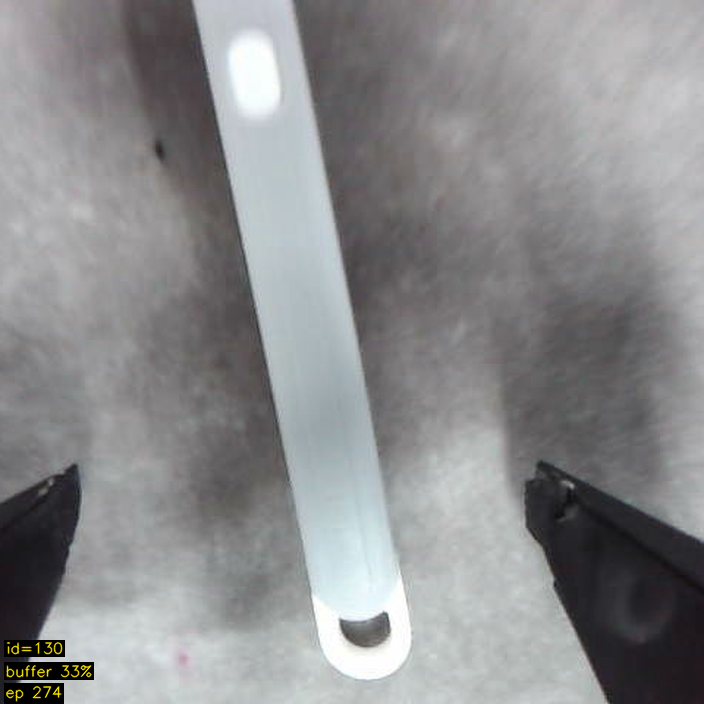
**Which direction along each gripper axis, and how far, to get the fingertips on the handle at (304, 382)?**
Head 0.1 centimeters left, 1.7 centimeters up and 1.5 centimeters forward.

